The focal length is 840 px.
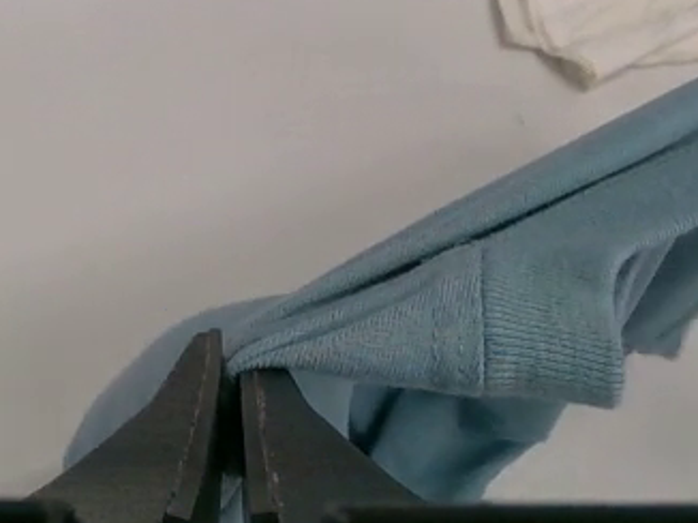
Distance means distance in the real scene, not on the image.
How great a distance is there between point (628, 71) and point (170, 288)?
0.478 meters

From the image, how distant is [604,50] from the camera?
0.784 metres

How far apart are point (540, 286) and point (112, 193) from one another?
0.511m

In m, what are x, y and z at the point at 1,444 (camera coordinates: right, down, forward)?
(-0.215, 0.114, 0.497)

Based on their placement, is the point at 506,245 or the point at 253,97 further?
the point at 253,97

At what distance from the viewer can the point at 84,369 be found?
21.00 inches

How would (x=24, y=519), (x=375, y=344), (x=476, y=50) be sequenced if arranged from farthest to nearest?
(x=476, y=50), (x=375, y=344), (x=24, y=519)

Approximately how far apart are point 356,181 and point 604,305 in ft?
1.749

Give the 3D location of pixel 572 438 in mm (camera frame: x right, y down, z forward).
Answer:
(152, 122, 604)

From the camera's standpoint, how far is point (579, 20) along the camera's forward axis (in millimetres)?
806

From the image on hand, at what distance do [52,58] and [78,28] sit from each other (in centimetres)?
3.9

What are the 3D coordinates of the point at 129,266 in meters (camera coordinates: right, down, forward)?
(-0.154, 0.004, 0.576)

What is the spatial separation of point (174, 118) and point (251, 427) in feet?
1.888

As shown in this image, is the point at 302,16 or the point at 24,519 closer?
the point at 24,519

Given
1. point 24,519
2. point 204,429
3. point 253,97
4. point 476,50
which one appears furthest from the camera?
point 476,50

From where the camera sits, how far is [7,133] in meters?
0.602

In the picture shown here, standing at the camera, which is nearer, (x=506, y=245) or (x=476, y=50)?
(x=506, y=245)

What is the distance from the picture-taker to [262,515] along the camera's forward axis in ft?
0.243

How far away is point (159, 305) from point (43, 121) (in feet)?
0.579

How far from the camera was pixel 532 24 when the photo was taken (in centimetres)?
79.1

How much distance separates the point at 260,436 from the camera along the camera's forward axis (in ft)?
0.317

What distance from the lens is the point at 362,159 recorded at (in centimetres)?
67.5

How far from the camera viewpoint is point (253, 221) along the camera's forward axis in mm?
621
